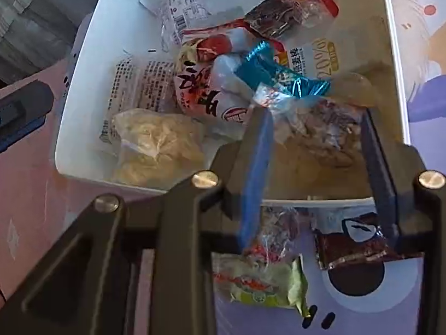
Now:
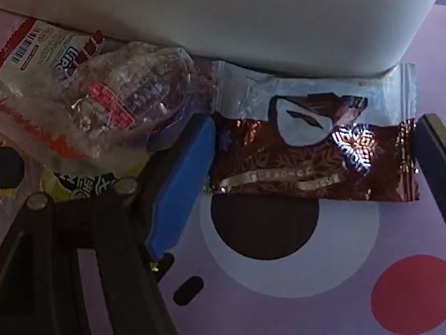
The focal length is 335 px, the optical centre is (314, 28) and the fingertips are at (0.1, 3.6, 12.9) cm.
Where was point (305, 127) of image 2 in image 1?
[362, 232]
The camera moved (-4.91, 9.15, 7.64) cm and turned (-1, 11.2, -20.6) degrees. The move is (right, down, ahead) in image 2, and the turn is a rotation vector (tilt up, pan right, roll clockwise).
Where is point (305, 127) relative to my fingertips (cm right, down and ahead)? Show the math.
Match in image 1: (362, 232)
Lens distortion: too large to triangulate
Depth by eye: about 11.1 cm
Right of the camera = (x - centre x) * depth / focal length = (305 - 314) * 11.1 / 335 = -0.3 cm
Down from the camera = (y - centre y) * depth / focal length = (127 - 28) * 11.1 / 335 = 3.3 cm
From the fingertips = (right, down, depth) - fingertips = (-0.3, 3.3, 11.1) - (0.1, 3.6, 12.9) = (-0.4, -0.3, -1.8) cm
Between the fingers? yes
